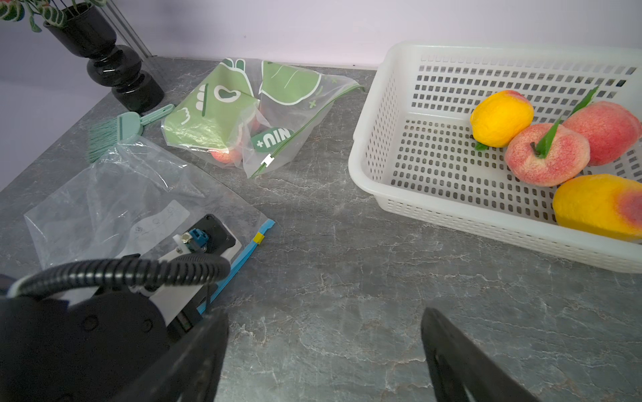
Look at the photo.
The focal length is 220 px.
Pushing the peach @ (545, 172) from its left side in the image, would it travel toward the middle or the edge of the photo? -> The edge
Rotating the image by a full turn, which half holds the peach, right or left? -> Right
